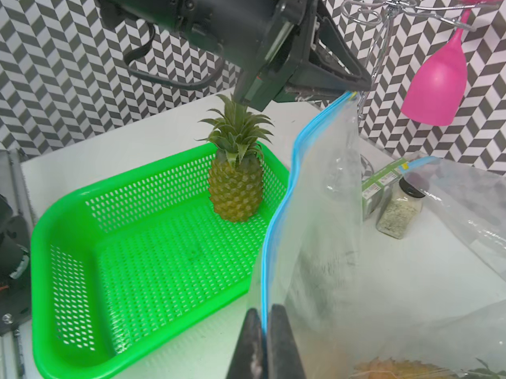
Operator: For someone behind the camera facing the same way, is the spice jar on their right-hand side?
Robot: Yes.
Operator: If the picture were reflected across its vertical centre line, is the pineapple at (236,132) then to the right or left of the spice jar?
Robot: Right.
